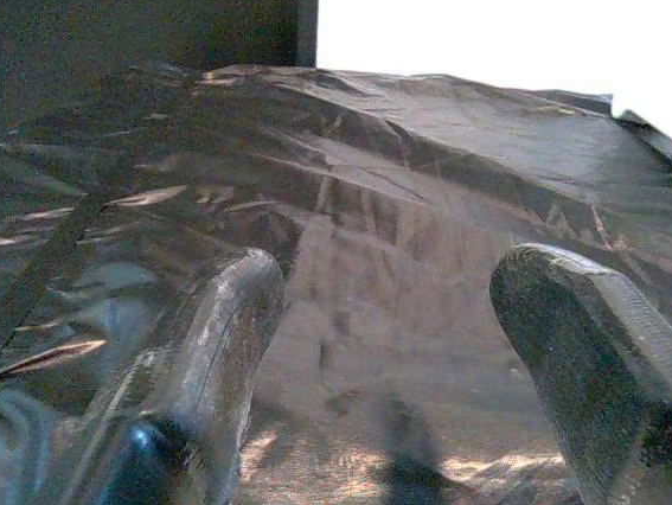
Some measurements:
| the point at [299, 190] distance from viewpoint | 13 in. |
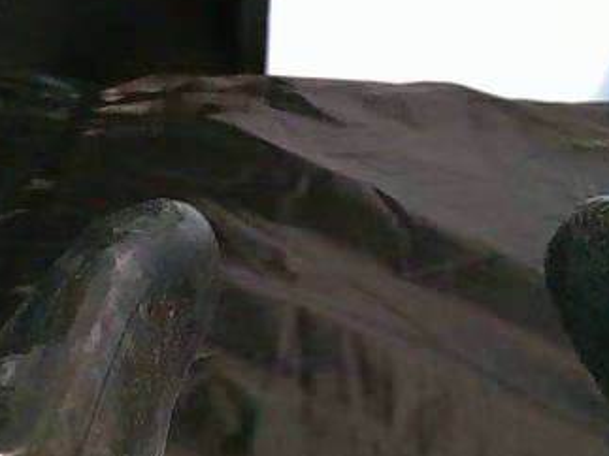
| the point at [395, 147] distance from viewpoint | 23 in. |
